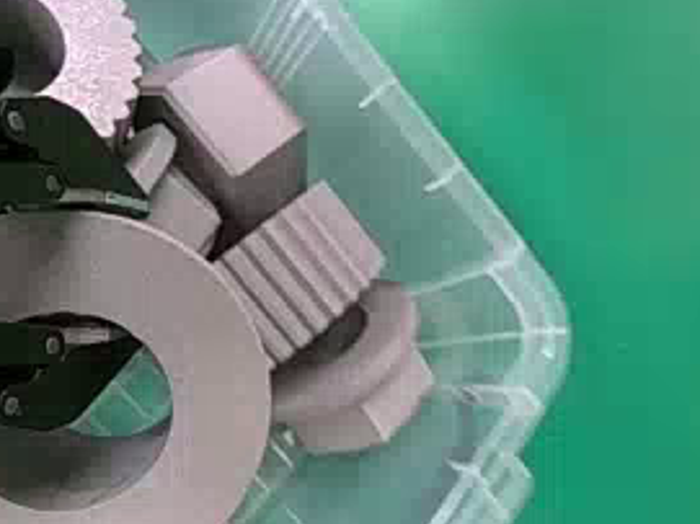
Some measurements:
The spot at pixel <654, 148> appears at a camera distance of 0.548m.
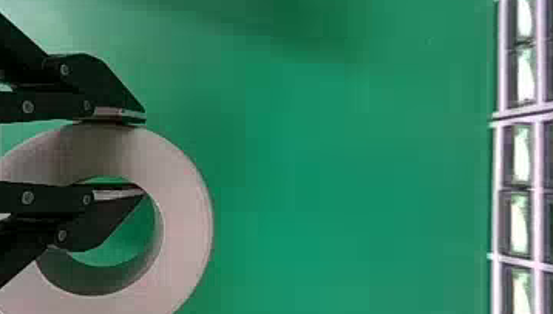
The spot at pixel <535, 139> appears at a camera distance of 0.366m.
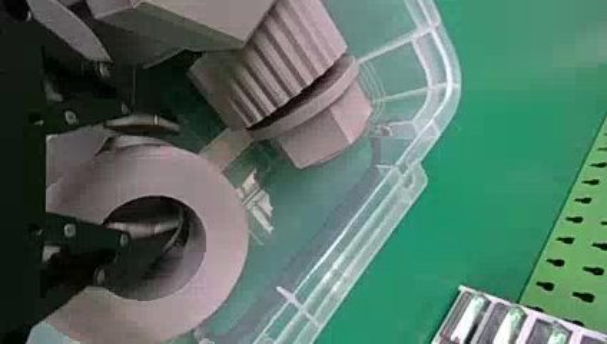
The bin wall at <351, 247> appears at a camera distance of 0.167m.
